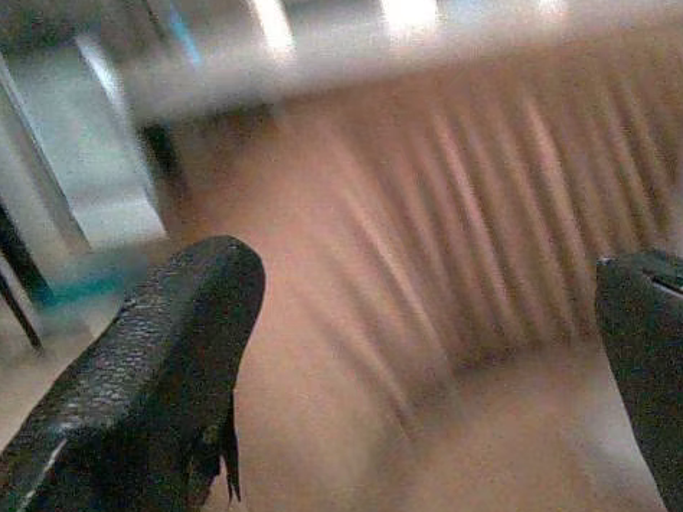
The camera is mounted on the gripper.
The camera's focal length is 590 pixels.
So how far away from us is the point at (487, 245) in this picture?
(A) 10 cm (B) 34 cm (C) 62 cm (D) 18 cm
=> C
So how far away from us is the point at (213, 427) in this picture?
(A) 5 cm (B) 8 cm
=> B
So how far away from us is the point at (502, 121) in this picture?
(A) 65 cm (B) 43 cm
=> A
So how far away from us is the point at (611, 134) in this picture?
(A) 21 cm (B) 12 cm (C) 36 cm (D) 62 cm
=> D
